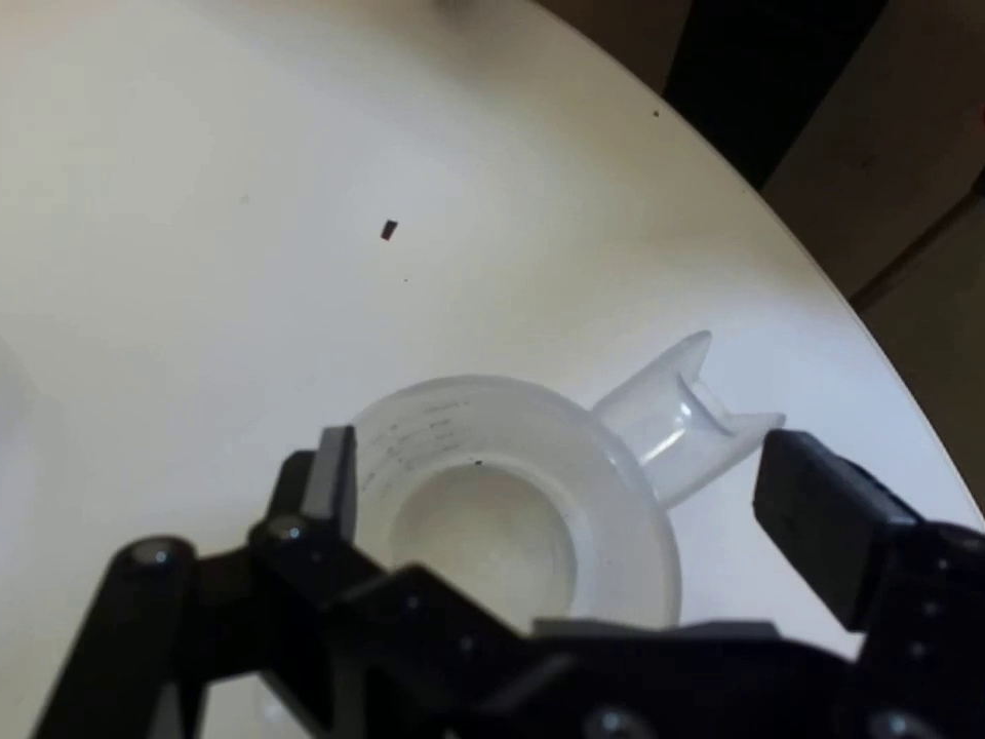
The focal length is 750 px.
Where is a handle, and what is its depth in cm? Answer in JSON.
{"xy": [669, 436], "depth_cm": 22.8}
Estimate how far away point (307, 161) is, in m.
0.285
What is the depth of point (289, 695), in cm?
11.4
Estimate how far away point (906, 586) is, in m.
0.097
